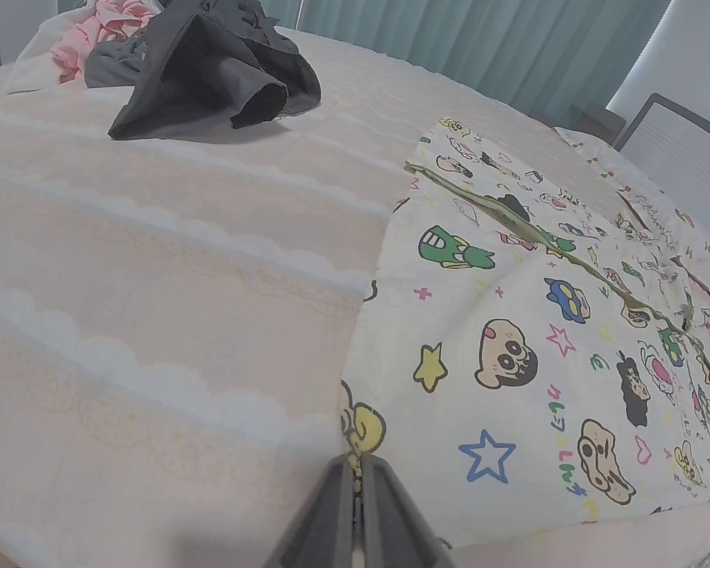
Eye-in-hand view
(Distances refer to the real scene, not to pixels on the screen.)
### Find the distance between the spot at <263, 361> and the spot at <263, 95>. Round it.
23 centimeters

### the depth at the spot at <566, 218>? Round it.
31 centimeters

### How far into the scene is the spot at <263, 361>, counting from the camera? Round it.
11 centimeters

### Between the spot at <129, 240> and the spot at <235, 188>, how far is it? Round it.
7 centimeters

### Q: distance between the spot at <455, 468> and the spot at <272, 205>? Round it.
16 centimeters

### Depth comparison between the spot at <129, 240> and the spot at <455, 468>: which is farther?
the spot at <129, 240>

### Of the spot at <263, 95> and the spot at <272, 205>, which one is farther from the camera?
the spot at <263, 95>

### If I'm looking through this camera, how far away is the spot at <235, 188>? Round it.
17 centimeters

